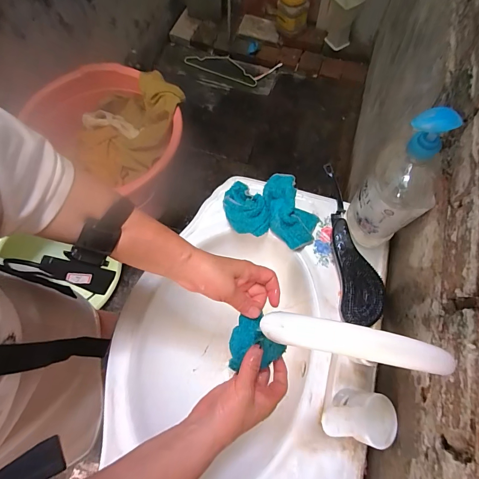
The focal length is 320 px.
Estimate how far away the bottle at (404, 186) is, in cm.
45.6
